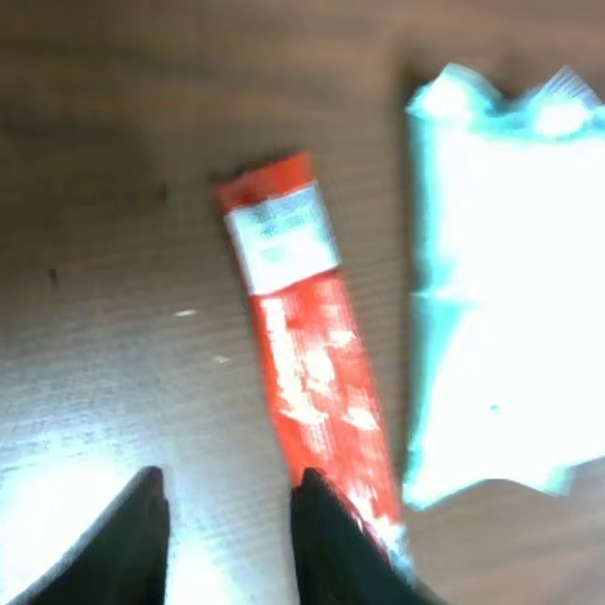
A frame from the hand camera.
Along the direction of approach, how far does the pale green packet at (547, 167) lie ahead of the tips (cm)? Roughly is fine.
Approx. 8 centimetres
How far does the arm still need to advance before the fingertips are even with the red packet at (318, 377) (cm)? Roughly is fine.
Approx. 6 centimetres
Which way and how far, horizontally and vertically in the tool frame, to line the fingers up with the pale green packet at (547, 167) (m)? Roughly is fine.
Right: 0.09 metres, up: 0.04 metres
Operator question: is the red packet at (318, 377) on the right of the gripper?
Yes
